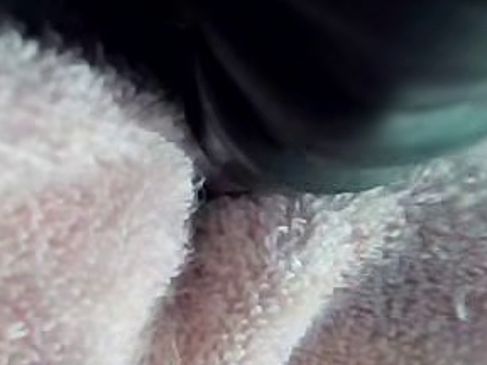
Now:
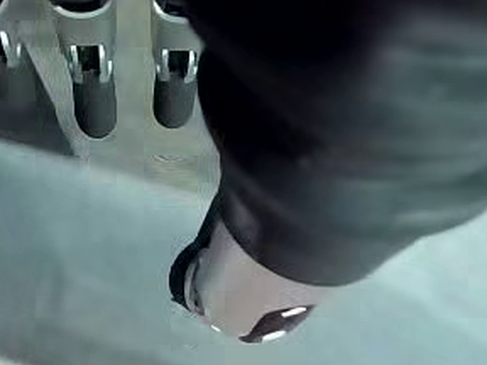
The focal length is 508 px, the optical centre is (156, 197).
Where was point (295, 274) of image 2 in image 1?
on the gripper
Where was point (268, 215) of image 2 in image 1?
on the gripper
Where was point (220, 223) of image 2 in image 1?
on the gripper
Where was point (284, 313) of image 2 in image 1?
on the gripper
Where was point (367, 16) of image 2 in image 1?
on the gripper
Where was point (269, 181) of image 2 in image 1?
on the gripper
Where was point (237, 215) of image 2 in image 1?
on the gripper
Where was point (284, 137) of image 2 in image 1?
on the gripper
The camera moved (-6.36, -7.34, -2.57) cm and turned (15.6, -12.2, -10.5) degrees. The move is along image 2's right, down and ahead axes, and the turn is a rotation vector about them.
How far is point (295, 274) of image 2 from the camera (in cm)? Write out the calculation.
Same point in image 1: it moves with the camera, so can't triangulate
Depth by eye ~ 9.0 cm
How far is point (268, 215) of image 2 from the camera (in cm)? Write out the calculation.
Same point in image 1: it moves with the camera, so can't triangulate
Depth by eye ~ 7.8 cm
